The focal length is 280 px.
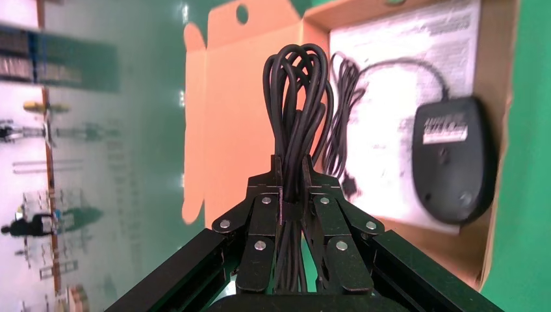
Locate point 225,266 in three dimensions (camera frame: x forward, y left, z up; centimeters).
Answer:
(10.3, 1.9, -3.9)

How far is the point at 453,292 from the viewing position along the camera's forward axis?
0.259 feet

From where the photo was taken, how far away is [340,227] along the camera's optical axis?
106 millimetres

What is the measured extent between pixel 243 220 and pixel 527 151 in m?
0.222

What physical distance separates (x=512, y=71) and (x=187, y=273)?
0.848ft

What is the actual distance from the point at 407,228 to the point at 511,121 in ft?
0.400

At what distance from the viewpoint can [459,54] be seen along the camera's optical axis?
0.231m

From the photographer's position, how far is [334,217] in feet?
0.367

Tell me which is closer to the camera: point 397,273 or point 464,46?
point 397,273

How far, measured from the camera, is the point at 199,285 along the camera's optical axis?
9.2cm

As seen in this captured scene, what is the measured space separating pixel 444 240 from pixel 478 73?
0.466 ft

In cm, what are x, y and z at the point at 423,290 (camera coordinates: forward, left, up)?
(8.4, -4.4, -3.9)

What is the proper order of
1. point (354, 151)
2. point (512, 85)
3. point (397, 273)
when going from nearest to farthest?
point (397, 273) < point (512, 85) < point (354, 151)

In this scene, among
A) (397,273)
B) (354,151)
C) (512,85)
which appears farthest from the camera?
(354,151)

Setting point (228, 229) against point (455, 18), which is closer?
point (228, 229)

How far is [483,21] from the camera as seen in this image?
0.717ft

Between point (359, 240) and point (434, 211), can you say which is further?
point (434, 211)

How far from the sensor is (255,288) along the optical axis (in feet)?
0.262

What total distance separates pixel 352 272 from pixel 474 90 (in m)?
0.214

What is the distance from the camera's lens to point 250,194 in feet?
0.427

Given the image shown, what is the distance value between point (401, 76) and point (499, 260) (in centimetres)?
17.4

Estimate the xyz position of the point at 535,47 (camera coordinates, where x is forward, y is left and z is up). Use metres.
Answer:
(0.201, -0.185, 0.080)

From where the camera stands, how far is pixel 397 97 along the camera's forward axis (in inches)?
10.49
